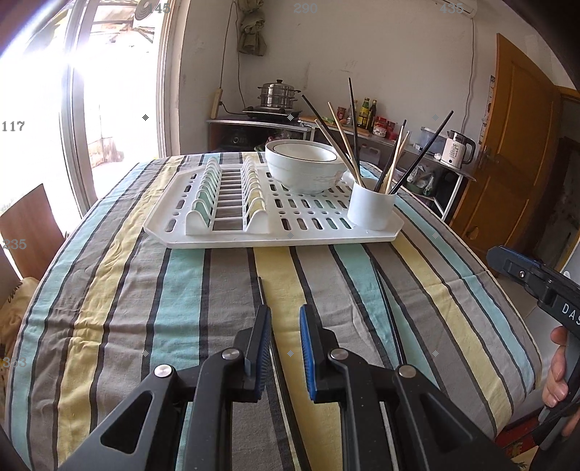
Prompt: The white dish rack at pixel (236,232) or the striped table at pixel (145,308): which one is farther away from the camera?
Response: white dish rack

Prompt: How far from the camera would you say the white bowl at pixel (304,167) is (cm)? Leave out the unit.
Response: 32.9

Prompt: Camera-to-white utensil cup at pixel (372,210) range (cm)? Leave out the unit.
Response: 29.9

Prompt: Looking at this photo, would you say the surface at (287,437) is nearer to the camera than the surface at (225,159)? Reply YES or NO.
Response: YES

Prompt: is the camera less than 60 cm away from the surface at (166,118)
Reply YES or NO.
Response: NO

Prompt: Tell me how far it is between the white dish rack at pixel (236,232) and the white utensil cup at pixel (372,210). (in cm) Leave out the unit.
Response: 19.0

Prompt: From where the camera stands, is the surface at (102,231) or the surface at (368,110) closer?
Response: surface at (102,231)

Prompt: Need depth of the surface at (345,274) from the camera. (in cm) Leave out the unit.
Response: 25.4

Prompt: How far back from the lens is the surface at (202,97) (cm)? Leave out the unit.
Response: 113.4

